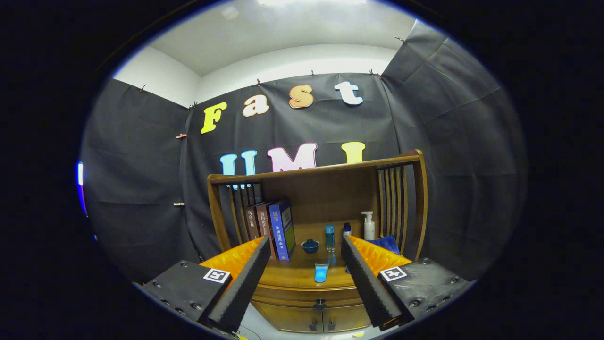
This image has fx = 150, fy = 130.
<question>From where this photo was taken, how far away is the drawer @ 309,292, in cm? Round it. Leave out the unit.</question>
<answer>31</answer>
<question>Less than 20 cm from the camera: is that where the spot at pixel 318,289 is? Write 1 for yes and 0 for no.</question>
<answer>0</answer>
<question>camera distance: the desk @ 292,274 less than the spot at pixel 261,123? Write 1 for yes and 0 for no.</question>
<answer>1</answer>
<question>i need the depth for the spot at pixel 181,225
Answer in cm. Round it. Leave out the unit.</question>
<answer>97</answer>
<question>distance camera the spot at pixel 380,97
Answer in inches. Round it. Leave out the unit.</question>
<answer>40</answer>
